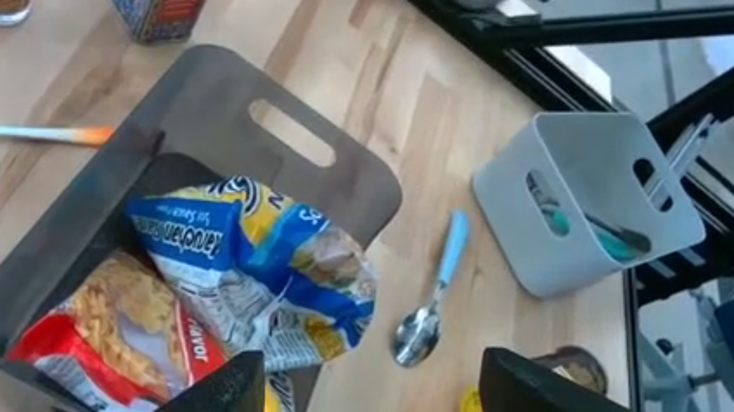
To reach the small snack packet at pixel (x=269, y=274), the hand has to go left.
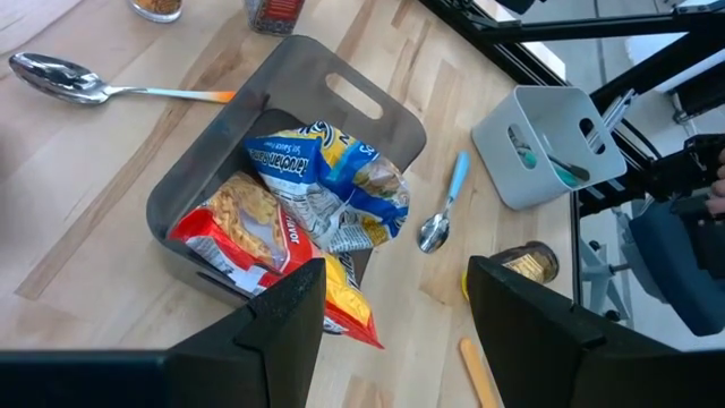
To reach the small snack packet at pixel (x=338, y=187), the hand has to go left.
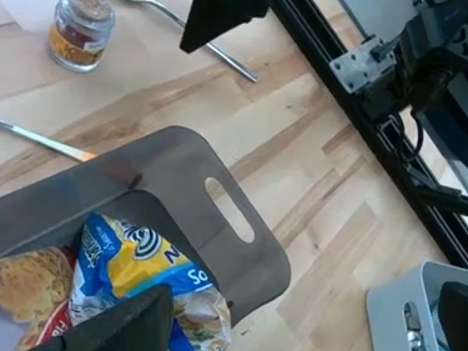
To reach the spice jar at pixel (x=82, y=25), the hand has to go left.
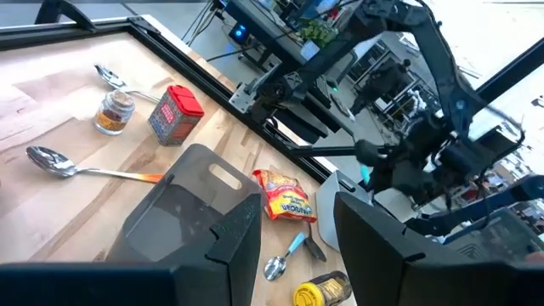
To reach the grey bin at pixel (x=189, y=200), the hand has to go left.
